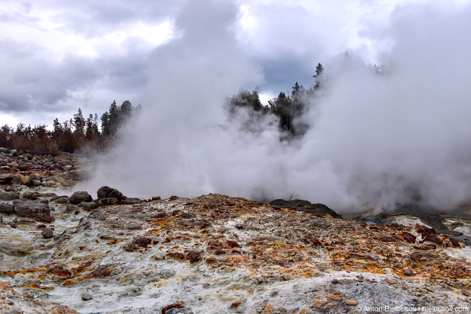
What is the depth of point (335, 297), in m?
4.508
